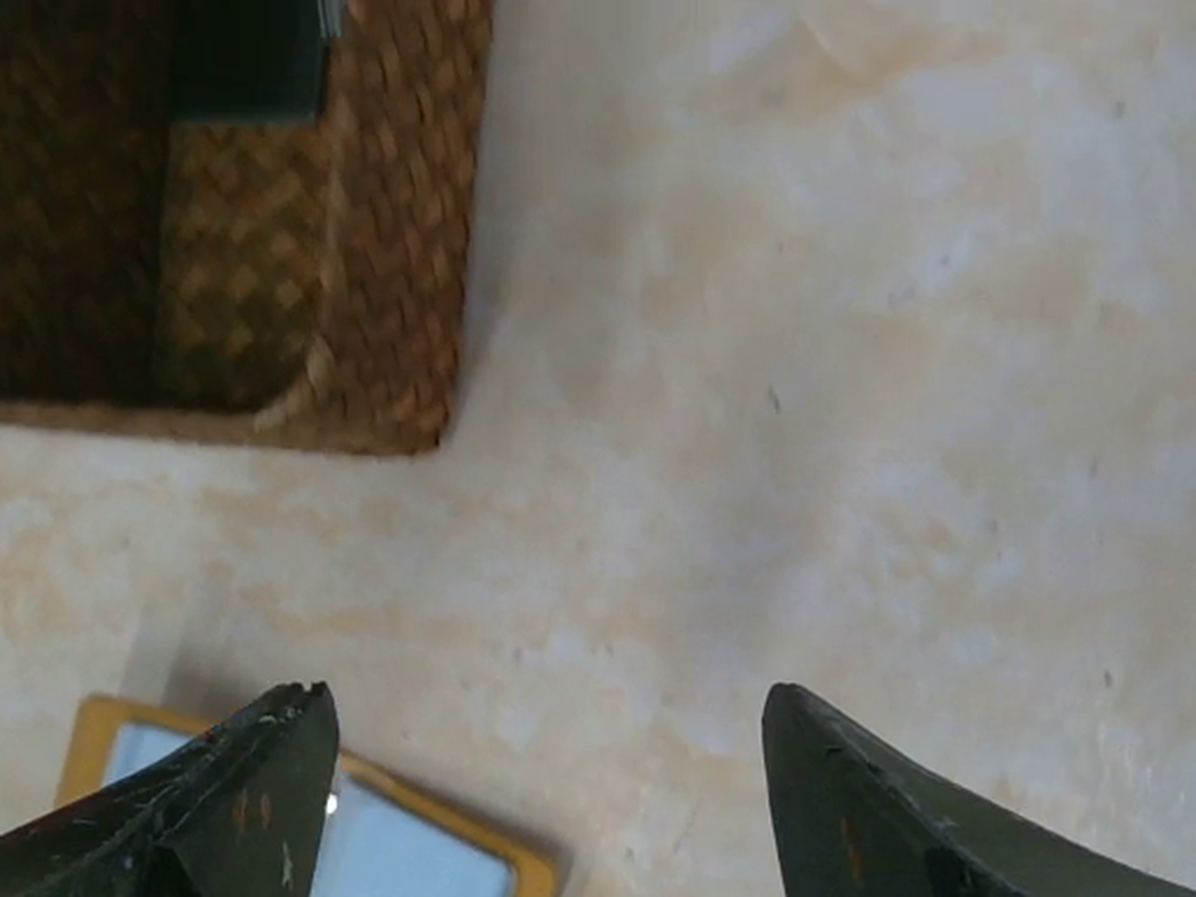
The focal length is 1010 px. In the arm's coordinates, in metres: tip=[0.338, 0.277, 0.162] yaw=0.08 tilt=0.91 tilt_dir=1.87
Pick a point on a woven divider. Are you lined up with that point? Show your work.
Woven divider: pixel (226, 307)
Going straight down, the gripper lands at: (686, 641)
Error right in the image ≈ -0.146 m
Error up in the image ≈ 0.105 m
Image right, in the arm's axes = (cos(yaw), sin(yaw)) = (cos(0.08), sin(0.08)) = (0.997, 0.080)
Image up, in the arm's axes = (-sin(yaw), cos(yaw)) = (-0.080, 0.997)
Move = error right × image right + error up × image up = -0.146 × (0.997, 0.080) + 0.105 × (-0.080, 0.997) = (-0.154, 0.093) m
Target = tip + move = (0.338, 0.277) + (-0.154, 0.093) = (0.184, 0.370) m
Length of the move = √((-0.154)² + 0.093²) = 0.180 m
Lined up (within 0.02 m)? 0.180 ≥ 0.02, so no
